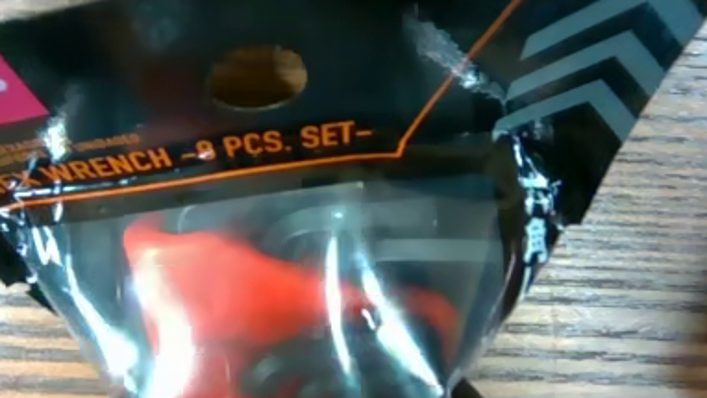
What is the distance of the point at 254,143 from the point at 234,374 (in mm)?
27

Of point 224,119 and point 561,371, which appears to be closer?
point 224,119

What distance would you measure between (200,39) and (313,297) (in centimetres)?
3.2

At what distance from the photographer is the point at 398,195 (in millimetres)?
74

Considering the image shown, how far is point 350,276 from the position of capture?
0.07m

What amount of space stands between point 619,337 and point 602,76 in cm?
4.5

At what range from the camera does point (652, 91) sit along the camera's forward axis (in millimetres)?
79

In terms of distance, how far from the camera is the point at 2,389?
3.60 inches

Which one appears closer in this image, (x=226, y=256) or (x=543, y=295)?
(x=226, y=256)

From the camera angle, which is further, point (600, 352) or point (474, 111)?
point (600, 352)

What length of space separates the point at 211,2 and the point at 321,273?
0.109 ft

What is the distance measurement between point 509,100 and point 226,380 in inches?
1.87

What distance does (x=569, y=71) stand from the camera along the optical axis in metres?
0.07

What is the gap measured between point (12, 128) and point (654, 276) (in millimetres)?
92

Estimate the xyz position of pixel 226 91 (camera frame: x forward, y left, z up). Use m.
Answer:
(0.071, 0.015, 0.013)

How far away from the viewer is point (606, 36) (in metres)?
0.07

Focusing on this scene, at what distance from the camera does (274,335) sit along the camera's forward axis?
0.226 ft

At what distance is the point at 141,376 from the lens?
0.07 metres

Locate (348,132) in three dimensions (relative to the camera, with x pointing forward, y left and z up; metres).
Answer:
(0.074, 0.001, 0.008)

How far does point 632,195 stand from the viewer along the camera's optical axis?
87 millimetres

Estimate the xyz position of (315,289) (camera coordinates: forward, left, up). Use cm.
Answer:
(7.0, 0.5, -1.1)
